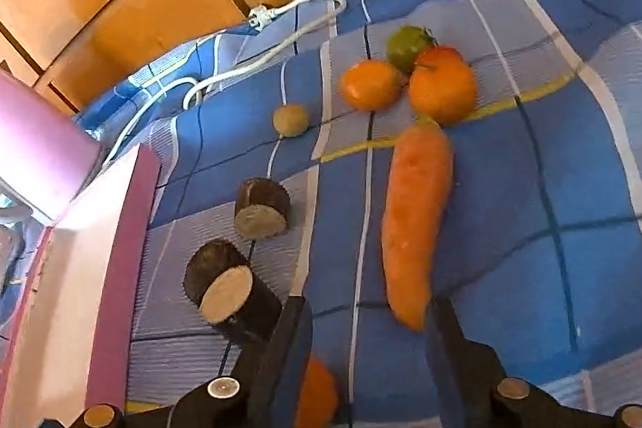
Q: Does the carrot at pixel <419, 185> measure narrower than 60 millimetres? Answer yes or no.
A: yes
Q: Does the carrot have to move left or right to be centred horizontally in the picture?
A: left
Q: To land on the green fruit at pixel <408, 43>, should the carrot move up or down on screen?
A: up
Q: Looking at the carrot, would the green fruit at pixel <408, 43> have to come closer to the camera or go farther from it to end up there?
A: closer
